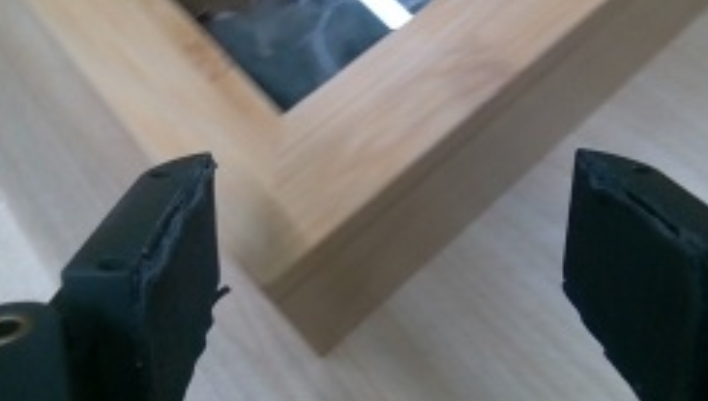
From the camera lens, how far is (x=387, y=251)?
15.5 cm

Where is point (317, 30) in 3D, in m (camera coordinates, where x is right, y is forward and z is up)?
(-0.009, 0.156, 0.043)

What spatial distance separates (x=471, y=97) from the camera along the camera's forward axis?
13.0cm

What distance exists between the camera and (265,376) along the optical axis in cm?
18.5

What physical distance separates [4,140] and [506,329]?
18.1 cm

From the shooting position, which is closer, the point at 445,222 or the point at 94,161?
the point at 445,222

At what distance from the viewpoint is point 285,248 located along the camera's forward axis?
11.5cm

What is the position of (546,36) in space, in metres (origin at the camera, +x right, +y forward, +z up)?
(0.042, 0.134, 0.035)

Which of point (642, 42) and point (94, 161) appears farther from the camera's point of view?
point (94, 161)

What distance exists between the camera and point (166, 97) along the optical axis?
0.436ft

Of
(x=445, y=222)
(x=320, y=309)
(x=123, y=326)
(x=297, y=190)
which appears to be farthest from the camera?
(x=445, y=222)

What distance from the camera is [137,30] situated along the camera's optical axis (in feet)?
0.46

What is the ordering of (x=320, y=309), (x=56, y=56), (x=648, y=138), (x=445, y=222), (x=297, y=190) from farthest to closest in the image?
(x=56, y=56)
(x=648, y=138)
(x=445, y=222)
(x=320, y=309)
(x=297, y=190)

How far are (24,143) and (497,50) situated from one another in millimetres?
171

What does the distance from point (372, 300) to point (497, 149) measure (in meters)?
0.06

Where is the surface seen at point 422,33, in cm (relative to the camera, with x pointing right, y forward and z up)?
(1.5, 13.5, 3.6)

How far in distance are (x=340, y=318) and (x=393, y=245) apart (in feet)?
0.09

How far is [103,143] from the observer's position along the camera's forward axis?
21.7 centimetres

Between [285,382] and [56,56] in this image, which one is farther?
[56,56]

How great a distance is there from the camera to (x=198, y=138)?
5.06 inches

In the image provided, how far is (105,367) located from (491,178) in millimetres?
128

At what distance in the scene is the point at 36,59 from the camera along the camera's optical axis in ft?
0.76
